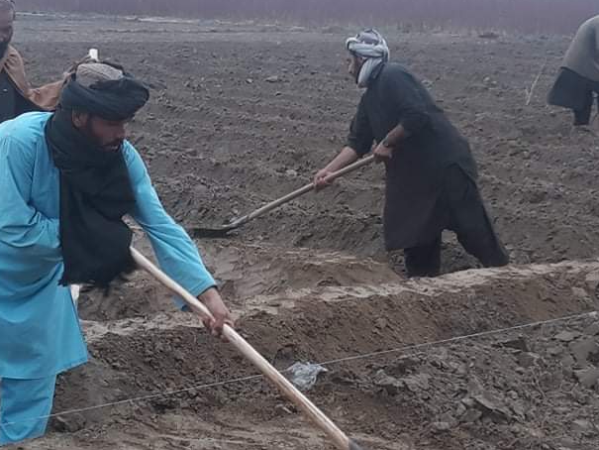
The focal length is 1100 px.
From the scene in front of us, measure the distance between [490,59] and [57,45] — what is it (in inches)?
287

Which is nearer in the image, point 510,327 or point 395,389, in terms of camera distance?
point 395,389

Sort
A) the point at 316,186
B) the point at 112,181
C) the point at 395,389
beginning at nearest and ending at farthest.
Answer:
the point at 112,181
the point at 395,389
the point at 316,186

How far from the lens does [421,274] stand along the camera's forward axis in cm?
635

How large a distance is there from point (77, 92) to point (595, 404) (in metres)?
2.40

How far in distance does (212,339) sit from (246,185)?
449 centimetres

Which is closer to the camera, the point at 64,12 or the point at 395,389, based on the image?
the point at 395,389

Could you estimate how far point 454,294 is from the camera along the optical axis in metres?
5.20

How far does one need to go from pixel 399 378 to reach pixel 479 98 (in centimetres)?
897

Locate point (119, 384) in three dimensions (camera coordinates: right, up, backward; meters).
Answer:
(-0.71, -0.63, -4.36)

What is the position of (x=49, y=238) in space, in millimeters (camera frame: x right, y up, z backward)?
(-766, -41, -3384)

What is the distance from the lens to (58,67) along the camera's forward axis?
15258mm

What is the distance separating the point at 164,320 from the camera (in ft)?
15.7

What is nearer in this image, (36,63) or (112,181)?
(112,181)

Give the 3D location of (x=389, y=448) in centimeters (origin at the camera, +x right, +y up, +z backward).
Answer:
(32, -80, -395)

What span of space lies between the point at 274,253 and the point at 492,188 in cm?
230

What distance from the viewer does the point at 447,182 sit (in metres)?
5.87

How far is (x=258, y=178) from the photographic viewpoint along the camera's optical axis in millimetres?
9070

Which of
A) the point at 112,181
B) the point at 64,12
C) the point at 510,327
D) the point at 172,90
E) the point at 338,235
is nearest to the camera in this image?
the point at 112,181

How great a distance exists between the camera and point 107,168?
131 inches

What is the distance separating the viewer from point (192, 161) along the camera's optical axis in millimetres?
9675

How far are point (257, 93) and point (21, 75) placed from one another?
843 cm

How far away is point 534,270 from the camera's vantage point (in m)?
5.67
